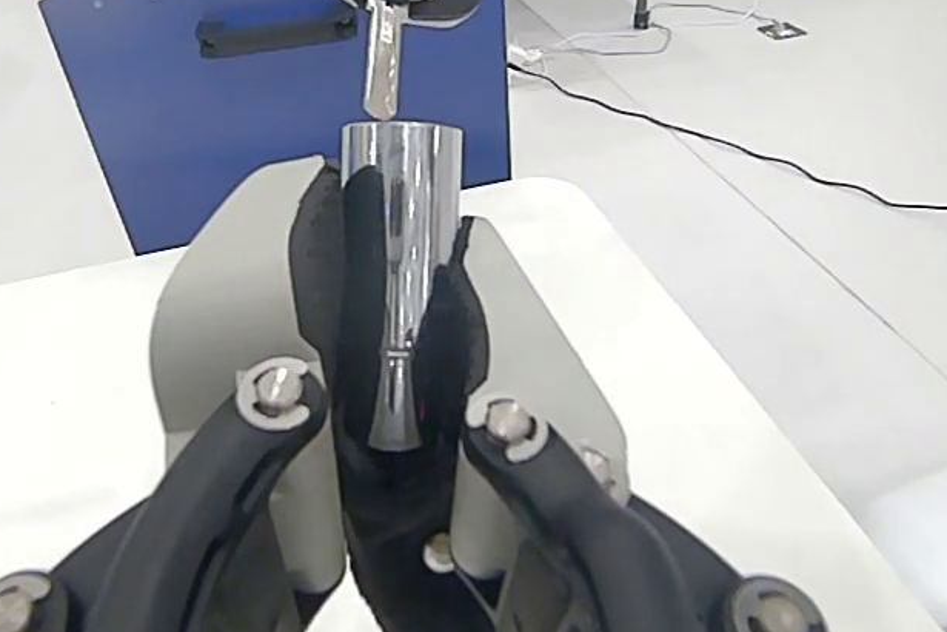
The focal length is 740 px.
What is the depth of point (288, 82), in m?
0.676
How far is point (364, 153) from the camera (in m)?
0.119
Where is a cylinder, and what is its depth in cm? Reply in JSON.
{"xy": [401, 167], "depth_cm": 11.4}
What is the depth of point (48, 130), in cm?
243.1
